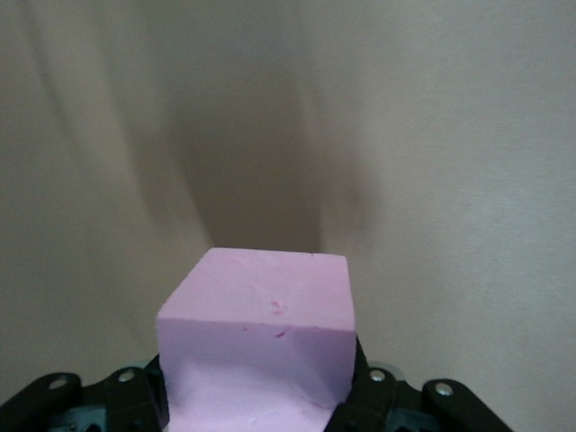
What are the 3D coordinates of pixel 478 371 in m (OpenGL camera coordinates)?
(0.111, -0.090, -0.205)

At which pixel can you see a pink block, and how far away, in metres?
(256, 346), 0.111 metres

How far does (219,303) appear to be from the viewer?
119 mm

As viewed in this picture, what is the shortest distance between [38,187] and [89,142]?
64mm

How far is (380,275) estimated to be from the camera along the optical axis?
8.13 inches

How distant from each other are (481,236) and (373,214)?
58 millimetres

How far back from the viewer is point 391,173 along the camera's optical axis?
190 mm

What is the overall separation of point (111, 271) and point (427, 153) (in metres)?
0.23

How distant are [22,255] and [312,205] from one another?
25.0 cm

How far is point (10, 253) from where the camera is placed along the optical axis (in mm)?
288

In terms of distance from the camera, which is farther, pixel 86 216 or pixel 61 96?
pixel 86 216

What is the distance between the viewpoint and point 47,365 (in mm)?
313

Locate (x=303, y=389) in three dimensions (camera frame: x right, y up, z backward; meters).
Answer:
(0.004, -0.055, -0.113)

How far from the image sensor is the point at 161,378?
113 mm

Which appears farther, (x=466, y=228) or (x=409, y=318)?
(x=409, y=318)

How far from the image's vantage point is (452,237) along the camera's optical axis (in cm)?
18.9

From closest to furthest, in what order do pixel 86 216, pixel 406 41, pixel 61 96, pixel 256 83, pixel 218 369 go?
1. pixel 218 369
2. pixel 406 41
3. pixel 256 83
4. pixel 61 96
5. pixel 86 216

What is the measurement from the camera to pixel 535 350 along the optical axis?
0.19 meters
